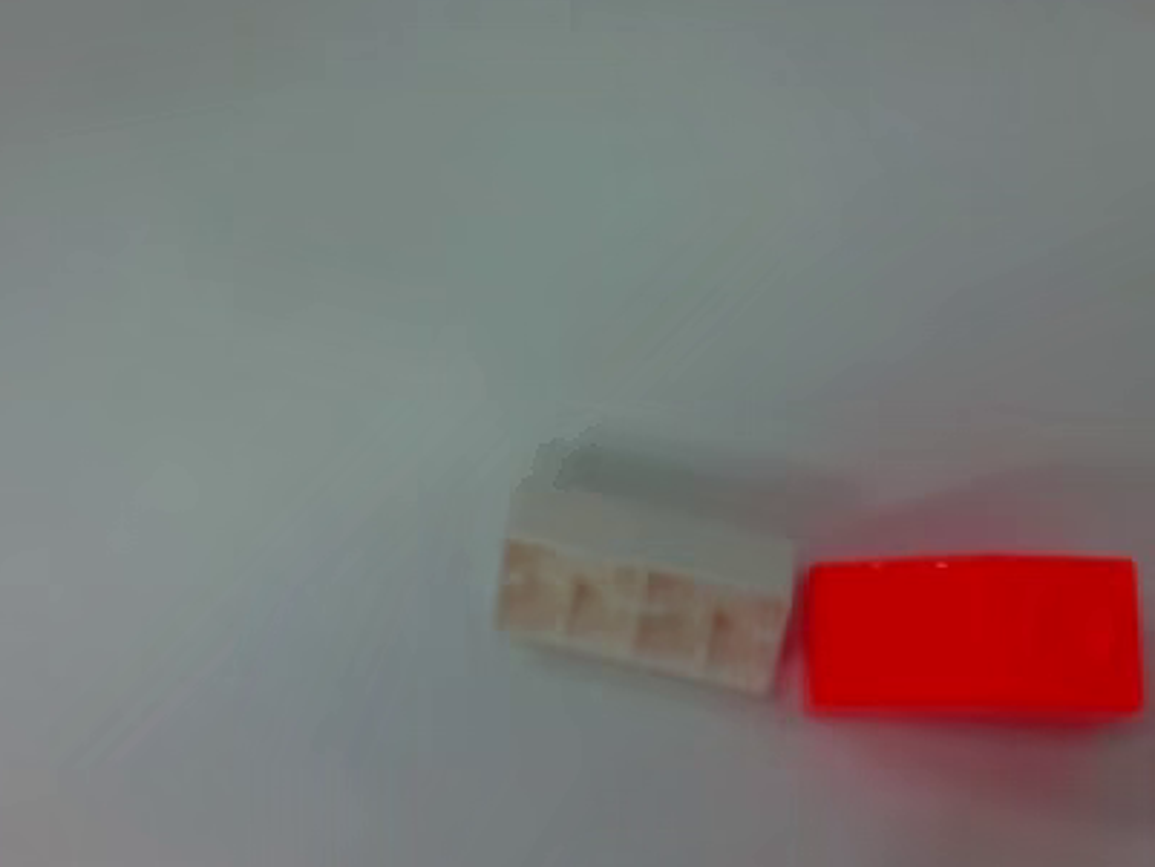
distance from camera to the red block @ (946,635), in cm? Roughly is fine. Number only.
18
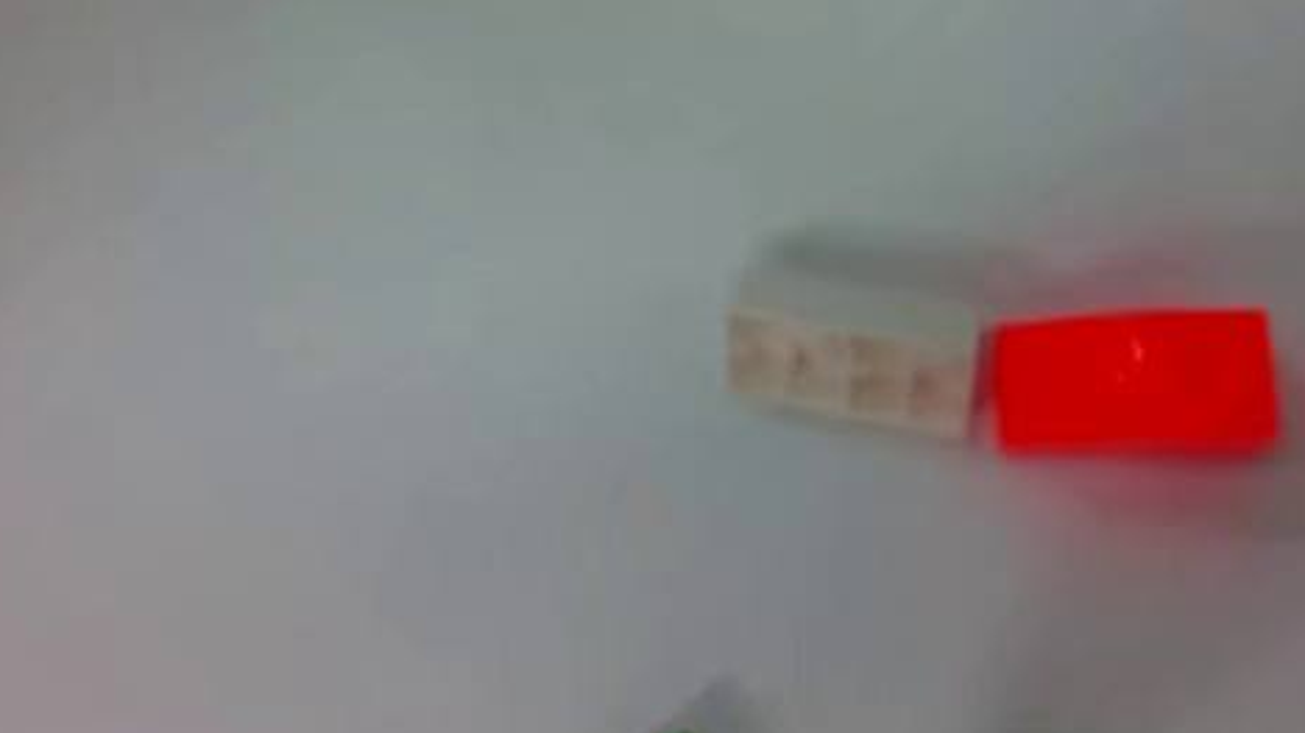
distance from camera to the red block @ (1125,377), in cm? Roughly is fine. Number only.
21
